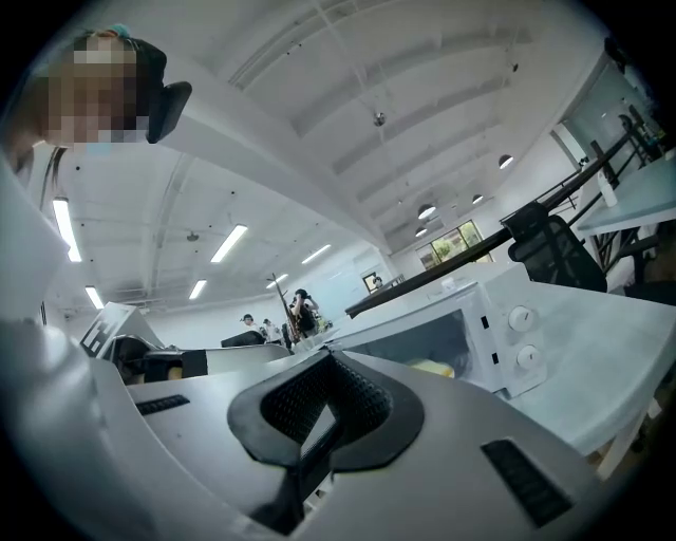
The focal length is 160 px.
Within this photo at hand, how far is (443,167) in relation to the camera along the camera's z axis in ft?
11.573

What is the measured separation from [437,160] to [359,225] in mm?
3029

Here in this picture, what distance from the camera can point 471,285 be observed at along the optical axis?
21.9cm

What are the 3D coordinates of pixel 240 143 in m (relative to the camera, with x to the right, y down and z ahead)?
(-0.579, -0.780, 0.732)

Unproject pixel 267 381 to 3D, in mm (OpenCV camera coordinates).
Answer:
(-32, 52, 63)

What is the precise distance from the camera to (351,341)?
33.3 centimetres

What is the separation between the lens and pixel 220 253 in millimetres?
2593

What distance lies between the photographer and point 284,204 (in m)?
3.318

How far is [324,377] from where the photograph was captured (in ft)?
0.306

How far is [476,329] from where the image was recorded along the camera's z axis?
0.707 feet

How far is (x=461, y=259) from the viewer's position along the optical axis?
2.609ft

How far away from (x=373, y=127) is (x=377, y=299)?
9.949ft

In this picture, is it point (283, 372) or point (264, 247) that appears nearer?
point (283, 372)

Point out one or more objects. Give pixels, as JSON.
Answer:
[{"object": "microwave", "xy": [496, 339]}]

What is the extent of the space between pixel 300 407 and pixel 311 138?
119.73 inches

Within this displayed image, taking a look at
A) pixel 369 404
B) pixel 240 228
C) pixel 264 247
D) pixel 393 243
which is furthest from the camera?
pixel 393 243

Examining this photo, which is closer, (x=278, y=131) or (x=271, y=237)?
(x=278, y=131)

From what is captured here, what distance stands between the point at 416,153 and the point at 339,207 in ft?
9.165
